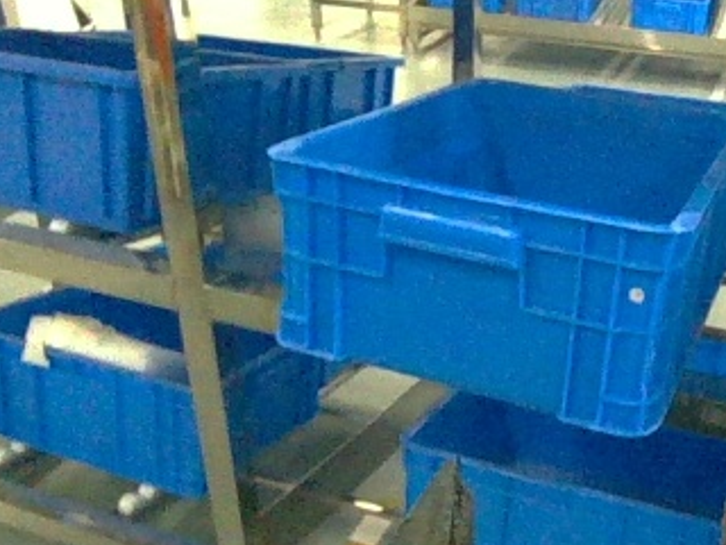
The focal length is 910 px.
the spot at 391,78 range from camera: 61.3 in
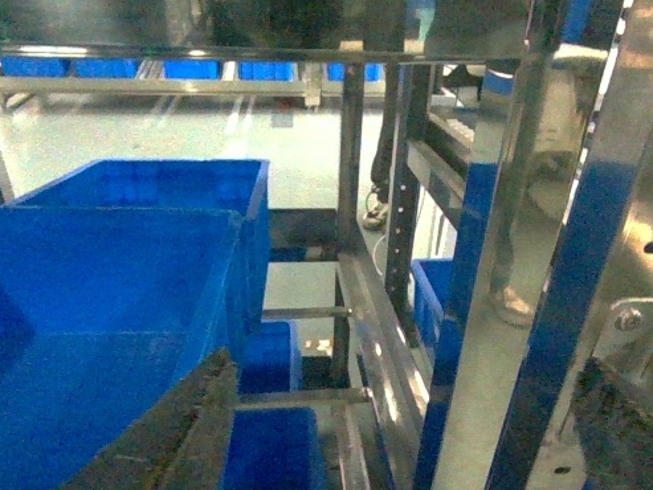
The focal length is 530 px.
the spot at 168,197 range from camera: 40.3 in
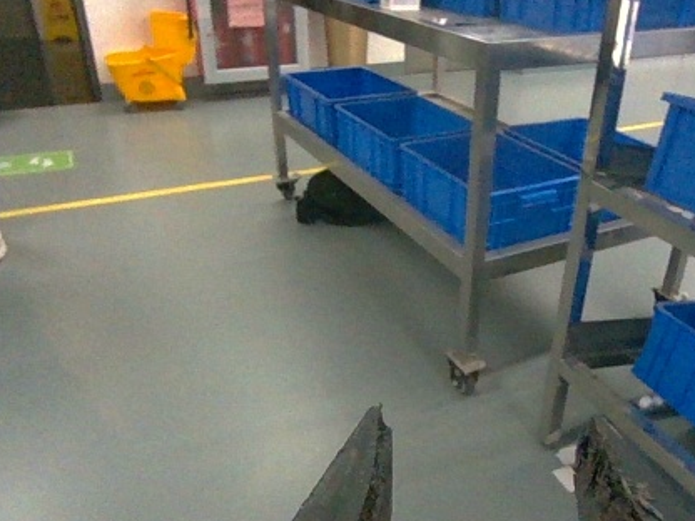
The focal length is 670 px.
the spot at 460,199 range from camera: 64.4 in
